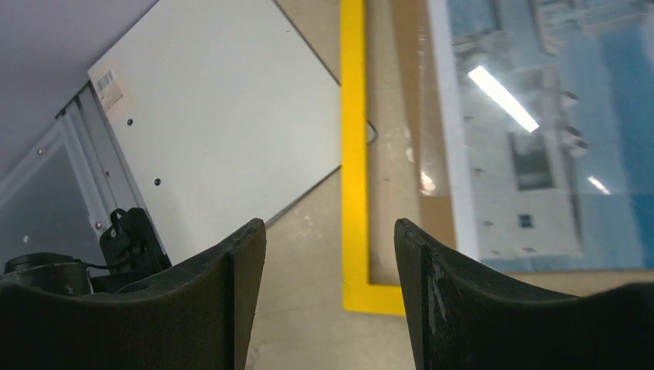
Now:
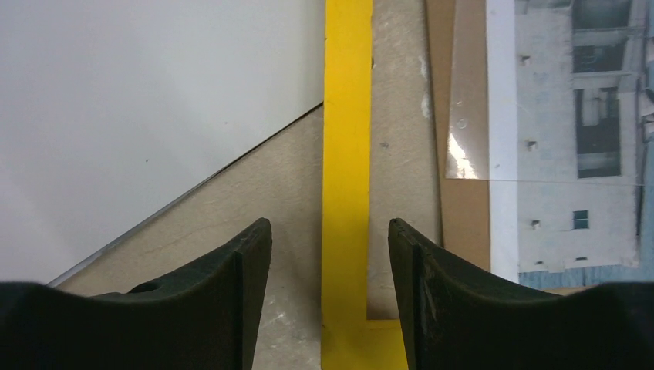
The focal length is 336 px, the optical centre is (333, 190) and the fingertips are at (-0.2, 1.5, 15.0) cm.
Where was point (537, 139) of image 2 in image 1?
[483, 167]
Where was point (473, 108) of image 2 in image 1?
[435, 151]
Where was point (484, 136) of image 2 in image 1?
[444, 168]
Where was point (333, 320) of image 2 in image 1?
[350, 279]
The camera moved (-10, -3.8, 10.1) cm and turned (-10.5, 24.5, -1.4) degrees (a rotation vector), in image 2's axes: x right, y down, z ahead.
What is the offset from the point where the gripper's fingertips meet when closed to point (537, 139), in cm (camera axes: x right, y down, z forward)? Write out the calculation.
Match in image 1: (483, 167)
Lens distortion: small
Corrected for the turn = (483, 167) rotated by (10.5, -24.5, 1.4) degrees = (333, 109)
Disparity in x = 333 − 537 = -204 px
Pixels from centre = 333 − 333 = 0 px
Depth = (focal length × move right − pixels from centre × move ahead) ÷ disparity = (336 × (-10) − 0 × 10.1) ÷ (-204) = (-3360 − 0) ÷ (-204) = -3360 ÷ (-204) = 16.5 cm
Right of the camera = (x − centre x) × depth ÷ focal length = (537 − 333) × 16.5 ÷ 336 = 10.0 cm
Down from the camera = (y − centre y) × depth ÷ focal length = (139 − 190) × 16.5 ÷ 336 = -2.5 cm
Offset = (right, down, depth) − fingertips = (10.0, -2.5, 16.5) − (-0.2, 1.5, 15.0) = (10.2, -4.0, 1.5) cm
If I closed now, would that point be between the fingertips? no
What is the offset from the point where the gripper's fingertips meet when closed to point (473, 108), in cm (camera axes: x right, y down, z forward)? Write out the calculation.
Match in image 1: (435, 151)
Lens distortion: small
Corrected for the turn = (435, 151) rotated by (10.5, -24.5, 1.4) degrees = (290, 89)
Disparity in x = 290 − 473 = -183 px
Pixels from centre = 290 − 333 = -43 px
Depth = (focal length × move right − pixels from centre × move ahead) ÷ disparity = (336 × (-10) − (-43) × 10.1) ÷ (-183) = (-3360 − (-434.3)) ÷ (-183) = -2925.7 ÷ (-183) = 16.0 cm
Right of the camera = (x − centre x) × depth ÷ focal length = (473 − 333) × 16.0 ÷ 336 = 6.7 cm
Down from the camera = (y − centre y) × depth ÷ focal length = (108 − 190) × 16.0 ÷ 336 = -3.9 cm
Offset = (right, down, depth) − fingertips = (6.7, -3.9, 16.0) − (-0.2, 1.5, 15.0) = (6.9, -5.4, 1.0) cm
If I closed now, would that point be between the fingertips? no
